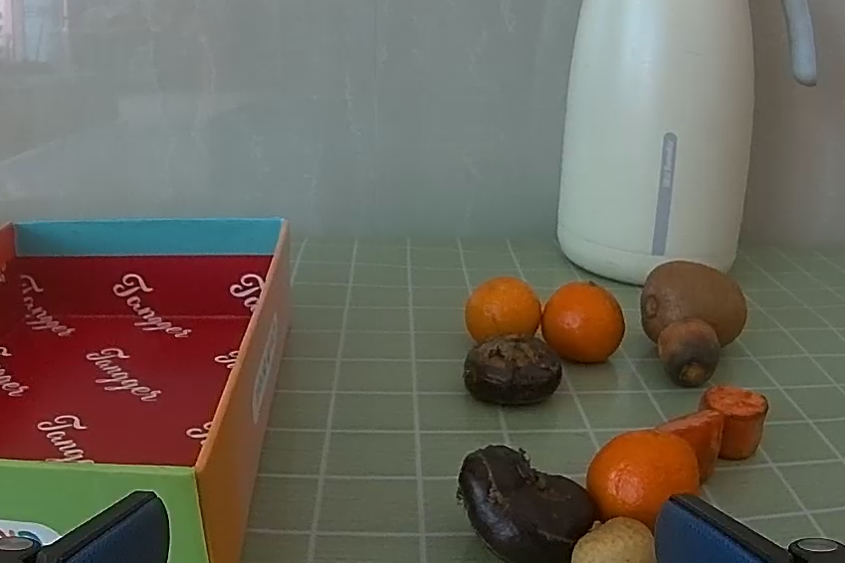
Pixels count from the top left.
[request] Which half of the photo could be discarded by mistake without losing the white thermos jug, right or left?
[reply] left
[request] To grab the white thermos jug from the side while staying clear of the dark wrinkled fruit at (528, 514), approach from its right or left side, camera's view?
[reply] right
[request] Of the two upright gridlines in a rule-of-thirds overlay, which one, left or right, is closer to the tangerine at (639, 469)?
[reply] right
